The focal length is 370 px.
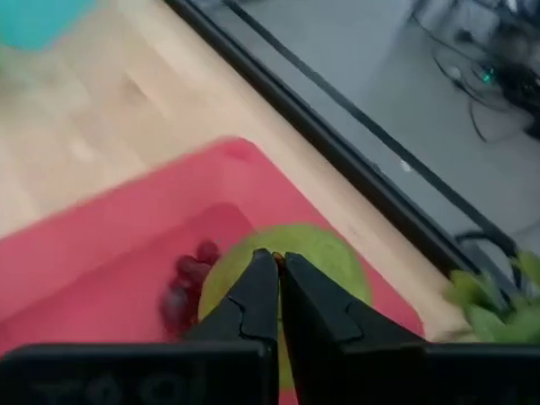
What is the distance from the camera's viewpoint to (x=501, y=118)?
82.03 inches

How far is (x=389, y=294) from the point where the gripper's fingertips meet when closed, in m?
0.141

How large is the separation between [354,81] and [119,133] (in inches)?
74.08

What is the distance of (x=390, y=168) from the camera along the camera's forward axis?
1.682m

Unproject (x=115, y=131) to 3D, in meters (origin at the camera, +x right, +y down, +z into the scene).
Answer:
(-0.146, -0.067, 0.330)

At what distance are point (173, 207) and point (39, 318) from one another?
11.7 cm

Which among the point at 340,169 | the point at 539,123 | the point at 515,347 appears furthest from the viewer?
the point at 539,123

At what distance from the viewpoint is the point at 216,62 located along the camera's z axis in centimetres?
42.0

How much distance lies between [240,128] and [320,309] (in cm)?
31.5

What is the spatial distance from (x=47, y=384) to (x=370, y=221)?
12.63 inches

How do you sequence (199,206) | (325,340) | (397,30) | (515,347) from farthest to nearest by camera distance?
(397,30)
(199,206)
(325,340)
(515,347)

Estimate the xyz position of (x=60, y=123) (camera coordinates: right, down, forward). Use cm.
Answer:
(-19.6, -7.4, 32.1)

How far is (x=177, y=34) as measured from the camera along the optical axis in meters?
0.438

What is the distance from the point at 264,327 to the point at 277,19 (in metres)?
2.434

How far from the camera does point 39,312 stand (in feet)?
0.746

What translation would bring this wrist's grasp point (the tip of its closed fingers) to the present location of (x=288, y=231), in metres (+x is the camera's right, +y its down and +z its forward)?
(0.006, -0.007, 0.047)

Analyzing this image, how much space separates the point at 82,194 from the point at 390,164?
1.582 meters

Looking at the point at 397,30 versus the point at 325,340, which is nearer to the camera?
the point at 325,340

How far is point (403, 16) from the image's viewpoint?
2.559 meters

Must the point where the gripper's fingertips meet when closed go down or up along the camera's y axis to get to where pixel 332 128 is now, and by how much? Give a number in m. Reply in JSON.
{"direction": "up", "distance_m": 0.093}

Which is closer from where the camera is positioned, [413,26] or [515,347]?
[515,347]

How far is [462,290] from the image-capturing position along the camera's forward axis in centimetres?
23.0

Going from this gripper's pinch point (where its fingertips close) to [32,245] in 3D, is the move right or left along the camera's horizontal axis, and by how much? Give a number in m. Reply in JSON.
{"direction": "left", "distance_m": 0.143}

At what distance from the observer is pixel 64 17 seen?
38.7cm

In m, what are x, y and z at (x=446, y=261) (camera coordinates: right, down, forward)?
(0.146, 0.049, 0.314)

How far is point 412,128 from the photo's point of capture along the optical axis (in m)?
1.879

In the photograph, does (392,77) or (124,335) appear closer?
(124,335)
